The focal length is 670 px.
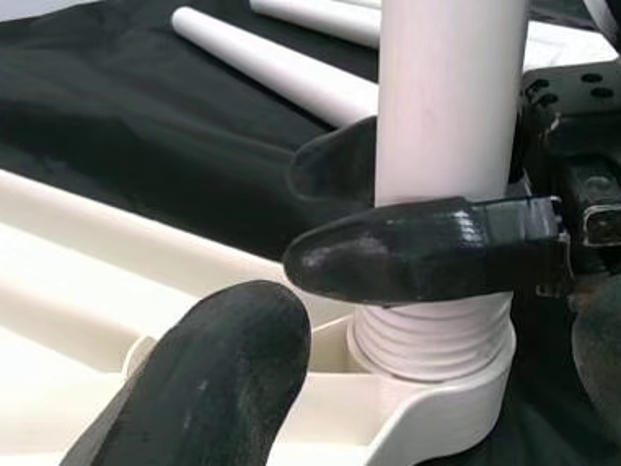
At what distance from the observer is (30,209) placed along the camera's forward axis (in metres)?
0.302

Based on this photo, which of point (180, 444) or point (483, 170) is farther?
point (483, 170)

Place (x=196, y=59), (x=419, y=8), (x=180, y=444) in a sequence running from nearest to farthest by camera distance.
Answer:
(x=180, y=444) → (x=419, y=8) → (x=196, y=59)

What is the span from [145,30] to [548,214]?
50.3 cm

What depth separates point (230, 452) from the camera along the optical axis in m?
0.069

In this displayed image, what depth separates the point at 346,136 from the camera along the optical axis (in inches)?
8.20

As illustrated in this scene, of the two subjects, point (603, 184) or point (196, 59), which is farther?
point (196, 59)

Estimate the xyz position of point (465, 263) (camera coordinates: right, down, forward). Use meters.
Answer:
(0.036, 0.007, 0.152)

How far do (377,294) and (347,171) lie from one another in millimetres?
60

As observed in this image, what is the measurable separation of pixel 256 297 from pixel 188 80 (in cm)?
40.2

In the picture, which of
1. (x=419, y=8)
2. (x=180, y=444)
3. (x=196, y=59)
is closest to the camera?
(x=180, y=444)

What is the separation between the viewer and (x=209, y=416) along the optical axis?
0.218 ft

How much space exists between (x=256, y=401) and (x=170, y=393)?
0.051 ft

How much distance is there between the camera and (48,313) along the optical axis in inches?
10.45

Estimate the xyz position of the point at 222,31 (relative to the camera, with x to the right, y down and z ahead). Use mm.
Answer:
(-63, -147, 504)

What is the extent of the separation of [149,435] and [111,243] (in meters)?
0.226

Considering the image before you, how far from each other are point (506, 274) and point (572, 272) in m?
0.021

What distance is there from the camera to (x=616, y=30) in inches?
5.40

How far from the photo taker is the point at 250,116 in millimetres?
420

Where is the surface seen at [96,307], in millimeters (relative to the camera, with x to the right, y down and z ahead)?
(-79, 28, 257)

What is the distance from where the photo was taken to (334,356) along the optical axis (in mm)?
211

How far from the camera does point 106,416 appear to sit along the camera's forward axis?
0.228 ft

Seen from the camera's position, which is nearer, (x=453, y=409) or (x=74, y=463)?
(x=74, y=463)
